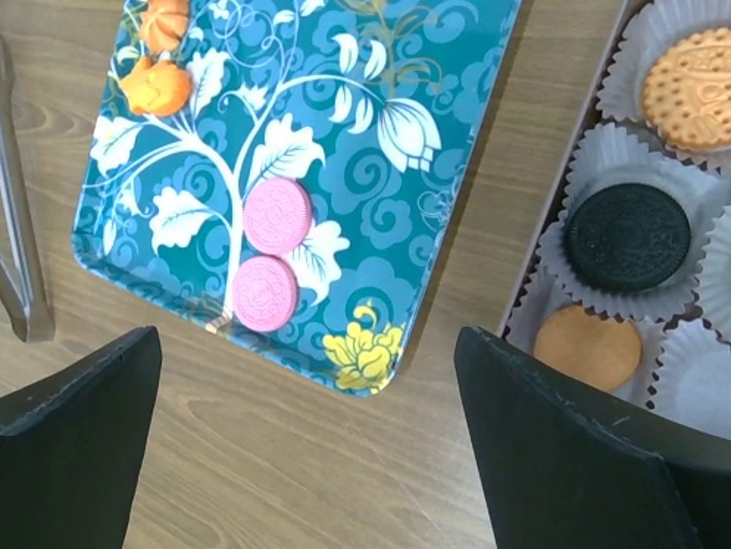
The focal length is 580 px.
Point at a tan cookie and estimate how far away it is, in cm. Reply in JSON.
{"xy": [712, 87], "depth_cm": 22.5}
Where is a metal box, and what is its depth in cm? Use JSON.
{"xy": [533, 273], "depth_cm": 25.7}
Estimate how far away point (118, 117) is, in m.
0.411
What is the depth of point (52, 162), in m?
0.456
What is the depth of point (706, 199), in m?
0.229
